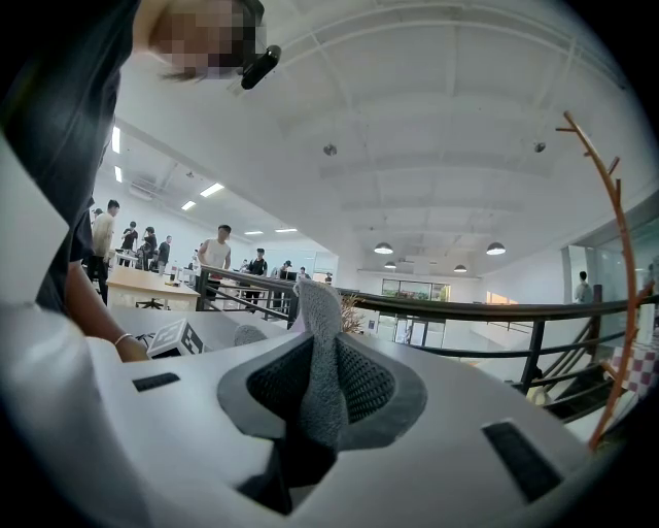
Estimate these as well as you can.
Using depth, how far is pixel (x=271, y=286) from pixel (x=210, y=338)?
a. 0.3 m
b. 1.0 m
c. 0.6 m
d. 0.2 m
c
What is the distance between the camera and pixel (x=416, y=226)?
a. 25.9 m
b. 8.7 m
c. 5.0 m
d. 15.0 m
c
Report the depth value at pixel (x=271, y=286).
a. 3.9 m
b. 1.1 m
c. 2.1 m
b
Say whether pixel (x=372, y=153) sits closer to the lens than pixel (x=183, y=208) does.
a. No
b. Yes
b
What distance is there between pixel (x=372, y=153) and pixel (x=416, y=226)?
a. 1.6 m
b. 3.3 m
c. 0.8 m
b
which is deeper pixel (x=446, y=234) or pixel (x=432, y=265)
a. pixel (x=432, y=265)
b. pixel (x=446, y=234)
a
